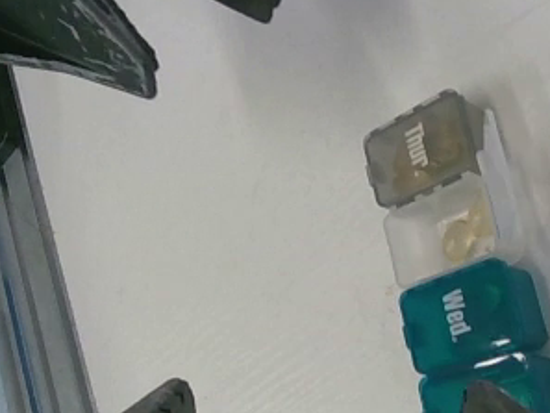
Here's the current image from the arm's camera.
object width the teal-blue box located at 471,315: 2.9 cm
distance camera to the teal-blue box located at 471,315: 22.1 cm
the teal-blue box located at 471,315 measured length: 4.3 cm
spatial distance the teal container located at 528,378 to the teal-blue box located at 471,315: 2.6 cm
